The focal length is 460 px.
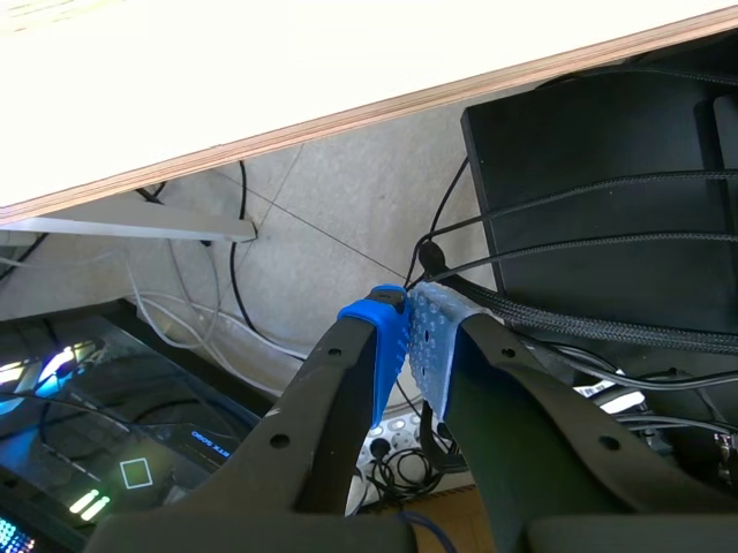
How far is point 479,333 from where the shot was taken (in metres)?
0.09

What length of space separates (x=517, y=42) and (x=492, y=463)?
0.290 feet

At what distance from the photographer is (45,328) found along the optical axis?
756mm

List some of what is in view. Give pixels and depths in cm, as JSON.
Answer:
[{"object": "table", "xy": [288, 58], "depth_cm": 10.1}]

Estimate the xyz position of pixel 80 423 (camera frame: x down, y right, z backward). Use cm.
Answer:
(21.1, -44.8, -68.8)

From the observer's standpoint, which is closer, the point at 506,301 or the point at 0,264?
the point at 506,301

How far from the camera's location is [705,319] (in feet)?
1.06

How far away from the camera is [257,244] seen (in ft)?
2.83

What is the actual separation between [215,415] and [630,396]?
68.4cm

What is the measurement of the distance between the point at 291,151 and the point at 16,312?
0.67 metres

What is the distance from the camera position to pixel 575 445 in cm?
6.4

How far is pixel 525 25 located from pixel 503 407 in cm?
8.0

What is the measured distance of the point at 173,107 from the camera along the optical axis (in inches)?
4.11

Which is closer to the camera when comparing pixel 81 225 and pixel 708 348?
pixel 708 348

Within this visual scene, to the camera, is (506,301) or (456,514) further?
(456,514)

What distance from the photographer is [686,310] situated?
32.4cm

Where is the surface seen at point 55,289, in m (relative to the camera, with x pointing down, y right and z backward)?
(0.008, -0.643, -0.912)

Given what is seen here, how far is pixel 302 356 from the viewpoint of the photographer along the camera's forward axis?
86.9cm
